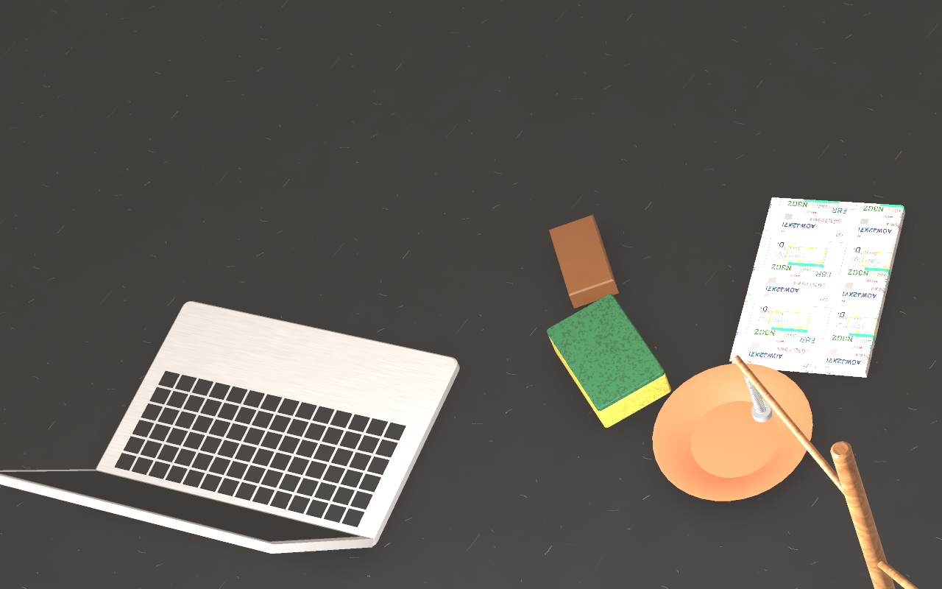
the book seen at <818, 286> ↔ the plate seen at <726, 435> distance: 0.6 feet
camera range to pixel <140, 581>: 9.1 feet
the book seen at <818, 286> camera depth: 9.0 feet
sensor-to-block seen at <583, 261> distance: 9.3 feet
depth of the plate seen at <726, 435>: 8.9 feet
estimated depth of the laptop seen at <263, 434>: 9.3 feet
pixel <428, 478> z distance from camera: 9.1 feet
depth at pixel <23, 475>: 8.9 feet
